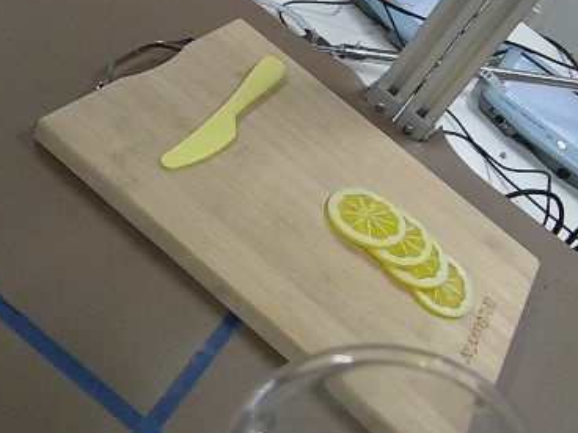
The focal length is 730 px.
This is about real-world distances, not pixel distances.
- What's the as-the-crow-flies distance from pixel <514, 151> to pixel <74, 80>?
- 62 centimeters
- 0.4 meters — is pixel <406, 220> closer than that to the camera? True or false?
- false
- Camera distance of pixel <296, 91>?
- 59 centimeters
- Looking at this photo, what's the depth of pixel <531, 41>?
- 120 centimeters
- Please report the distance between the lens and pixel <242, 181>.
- 50 centimeters
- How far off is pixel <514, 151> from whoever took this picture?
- 94 centimeters
